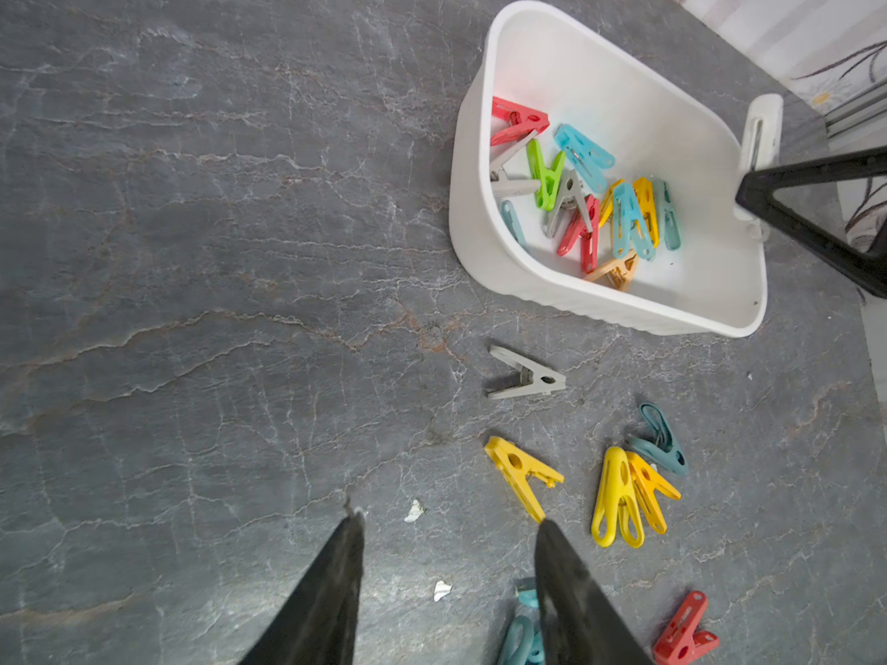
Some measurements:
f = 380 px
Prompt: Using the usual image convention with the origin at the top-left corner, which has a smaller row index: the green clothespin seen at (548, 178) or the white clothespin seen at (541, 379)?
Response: The green clothespin.

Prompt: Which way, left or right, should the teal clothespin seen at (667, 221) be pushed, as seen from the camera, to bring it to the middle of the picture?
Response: Left.

